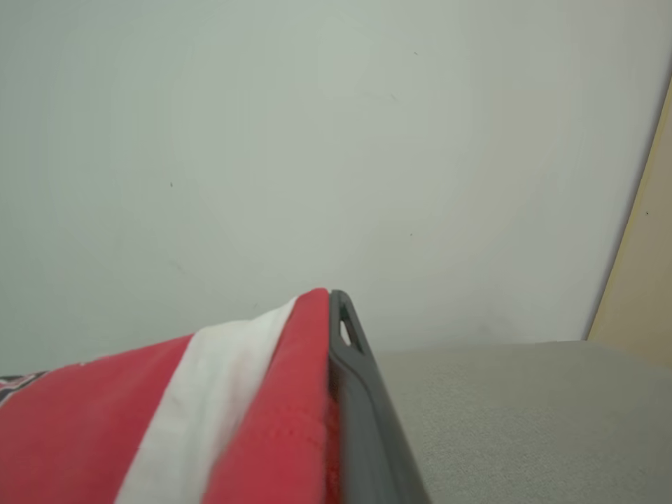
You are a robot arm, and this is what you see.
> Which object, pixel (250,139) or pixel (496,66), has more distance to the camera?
Pixel (496,66).
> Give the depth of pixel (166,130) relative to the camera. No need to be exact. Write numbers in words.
Six hundred twenty-two millimetres.
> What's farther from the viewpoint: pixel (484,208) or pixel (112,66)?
Pixel (484,208).
